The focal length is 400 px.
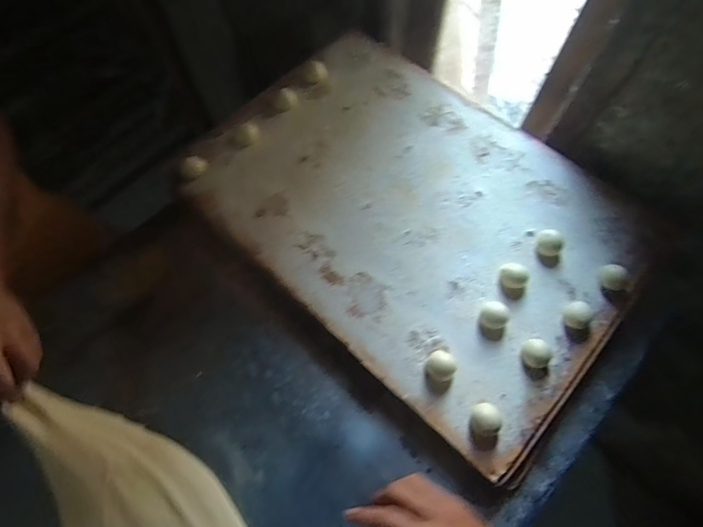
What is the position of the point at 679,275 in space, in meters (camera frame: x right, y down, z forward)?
(0.517, 0.019, 0.627)

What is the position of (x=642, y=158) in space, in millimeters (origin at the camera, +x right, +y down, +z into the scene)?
(412, -149, 562)

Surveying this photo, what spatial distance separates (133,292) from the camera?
0.56 m

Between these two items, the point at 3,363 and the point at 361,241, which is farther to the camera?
the point at 361,241

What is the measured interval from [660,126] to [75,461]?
81.1cm

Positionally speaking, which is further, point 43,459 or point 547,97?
point 547,97

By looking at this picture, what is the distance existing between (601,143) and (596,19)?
0.546ft

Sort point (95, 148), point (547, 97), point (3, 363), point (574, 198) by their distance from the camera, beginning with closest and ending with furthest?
point (3, 363), point (574, 198), point (547, 97), point (95, 148)

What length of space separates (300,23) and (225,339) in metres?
0.72

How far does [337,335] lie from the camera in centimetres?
49.1

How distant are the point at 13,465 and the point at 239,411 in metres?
0.25

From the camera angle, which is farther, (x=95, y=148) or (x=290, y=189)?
(x=95, y=148)

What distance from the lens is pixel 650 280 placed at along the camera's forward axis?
2.163 feet

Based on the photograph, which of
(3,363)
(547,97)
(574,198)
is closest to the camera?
(3,363)

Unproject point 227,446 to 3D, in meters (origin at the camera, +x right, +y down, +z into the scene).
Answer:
(-0.146, 0.215, 0.469)

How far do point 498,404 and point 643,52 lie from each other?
0.46 meters

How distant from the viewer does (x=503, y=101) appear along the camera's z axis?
2.02 metres

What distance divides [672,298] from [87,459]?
859mm

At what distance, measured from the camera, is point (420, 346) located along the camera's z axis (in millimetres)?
485

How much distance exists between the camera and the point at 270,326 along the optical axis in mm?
513

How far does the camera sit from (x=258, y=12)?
0.94 metres

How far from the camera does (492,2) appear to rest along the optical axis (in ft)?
3.77

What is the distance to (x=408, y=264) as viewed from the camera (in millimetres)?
528
